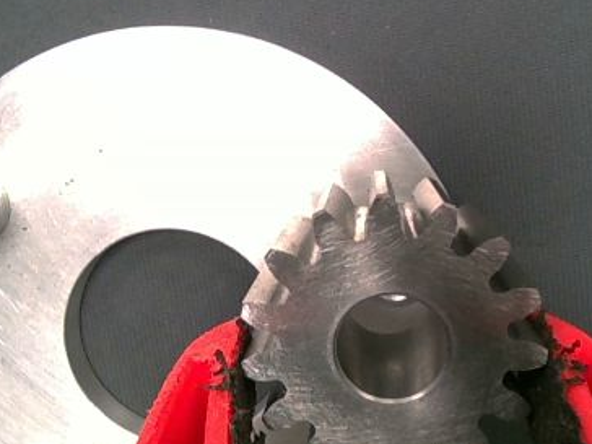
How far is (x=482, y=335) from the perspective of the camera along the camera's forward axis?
3.17 inches

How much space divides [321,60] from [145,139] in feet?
0.135

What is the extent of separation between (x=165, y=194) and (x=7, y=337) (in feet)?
0.166

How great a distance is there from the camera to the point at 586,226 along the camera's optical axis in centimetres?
13.5

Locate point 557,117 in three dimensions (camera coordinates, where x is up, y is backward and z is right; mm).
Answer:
(23, -132, 57)

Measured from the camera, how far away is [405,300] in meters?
0.092

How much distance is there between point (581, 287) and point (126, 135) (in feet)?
0.346

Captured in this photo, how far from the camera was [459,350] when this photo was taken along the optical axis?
81mm

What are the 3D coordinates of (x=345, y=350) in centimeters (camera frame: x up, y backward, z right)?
(-1.8, -8.7, 0.7)

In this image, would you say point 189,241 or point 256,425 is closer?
point 256,425

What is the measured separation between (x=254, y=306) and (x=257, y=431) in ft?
0.088

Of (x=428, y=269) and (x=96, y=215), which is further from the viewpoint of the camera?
(x=96, y=215)

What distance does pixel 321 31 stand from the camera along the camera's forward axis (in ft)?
0.439

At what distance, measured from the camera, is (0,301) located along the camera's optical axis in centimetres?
14.5

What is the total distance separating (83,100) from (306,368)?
8.3 centimetres

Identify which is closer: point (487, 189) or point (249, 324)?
point (249, 324)

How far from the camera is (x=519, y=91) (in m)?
0.132

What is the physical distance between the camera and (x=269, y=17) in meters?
0.134

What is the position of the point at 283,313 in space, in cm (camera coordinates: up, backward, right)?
(-1.2, -8.2, -0.1)

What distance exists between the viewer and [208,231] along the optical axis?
13.7 centimetres

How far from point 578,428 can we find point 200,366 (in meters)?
0.046
